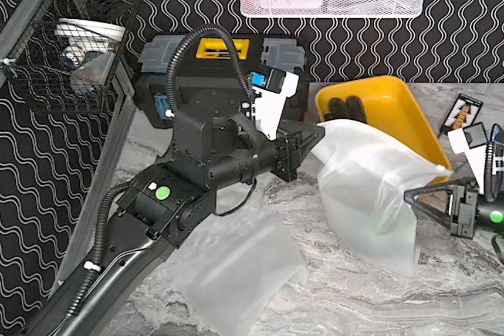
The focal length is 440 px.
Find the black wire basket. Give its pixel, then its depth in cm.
(70, 46), 88.3 cm
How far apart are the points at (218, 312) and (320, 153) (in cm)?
42.8
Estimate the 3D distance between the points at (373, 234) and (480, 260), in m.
0.37
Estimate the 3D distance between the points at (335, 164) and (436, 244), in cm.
39.0
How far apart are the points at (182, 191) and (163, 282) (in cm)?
50.3
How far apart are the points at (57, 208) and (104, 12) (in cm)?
43.2
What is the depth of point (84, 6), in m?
0.96
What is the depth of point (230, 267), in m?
0.90
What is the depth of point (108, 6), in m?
0.96
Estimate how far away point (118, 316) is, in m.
0.85
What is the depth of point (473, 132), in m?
0.57
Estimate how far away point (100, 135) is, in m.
1.14
